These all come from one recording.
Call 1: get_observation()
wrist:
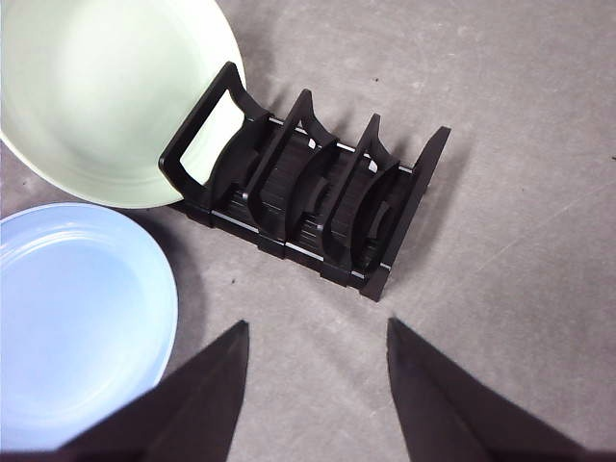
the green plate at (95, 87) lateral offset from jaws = 17 cm left
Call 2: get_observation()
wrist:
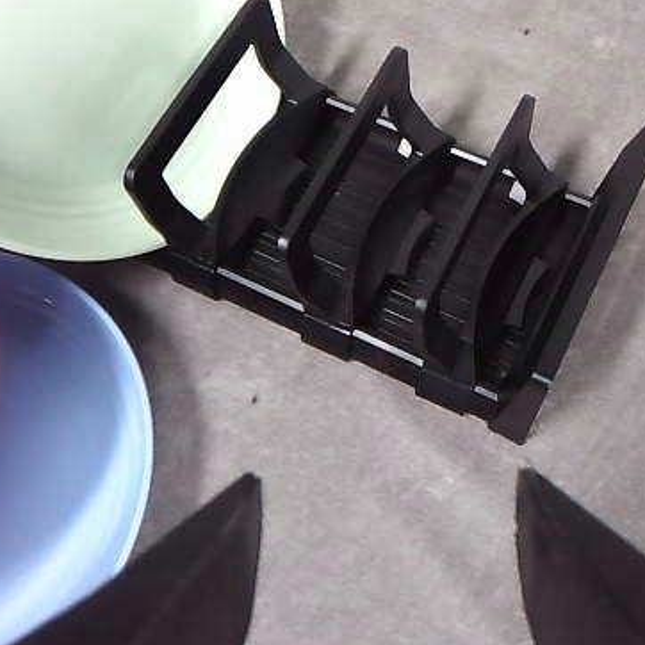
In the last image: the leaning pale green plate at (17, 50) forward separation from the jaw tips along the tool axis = 24 cm
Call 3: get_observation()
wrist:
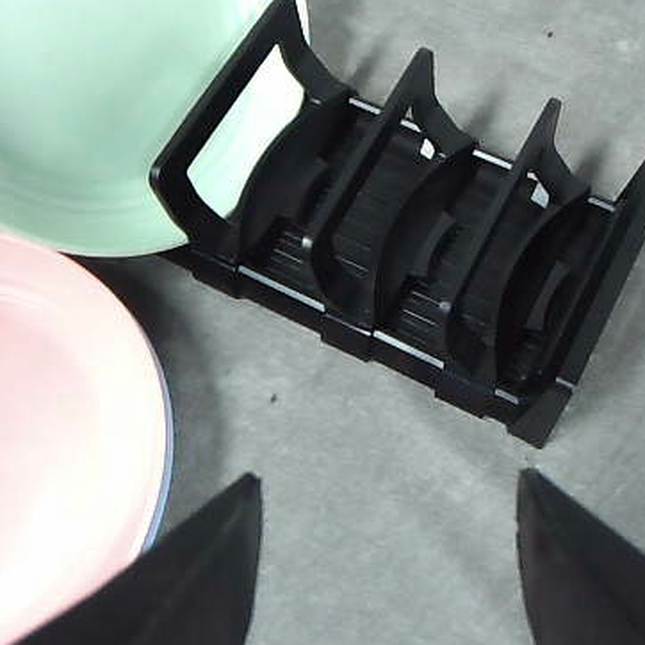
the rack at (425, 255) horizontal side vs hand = Right
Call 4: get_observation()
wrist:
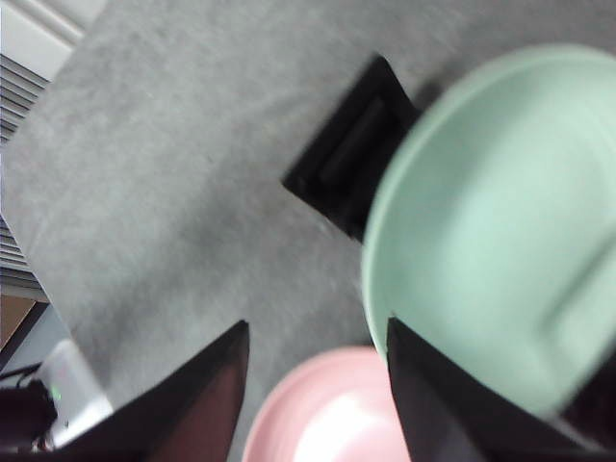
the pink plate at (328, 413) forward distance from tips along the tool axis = 16 cm
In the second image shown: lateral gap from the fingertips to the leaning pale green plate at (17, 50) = 15 cm left
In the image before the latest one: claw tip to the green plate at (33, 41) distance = 29 cm
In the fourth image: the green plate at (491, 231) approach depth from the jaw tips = 13 cm
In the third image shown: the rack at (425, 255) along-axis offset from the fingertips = 24 cm
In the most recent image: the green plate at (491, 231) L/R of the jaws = Right
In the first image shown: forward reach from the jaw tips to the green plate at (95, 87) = 24 cm
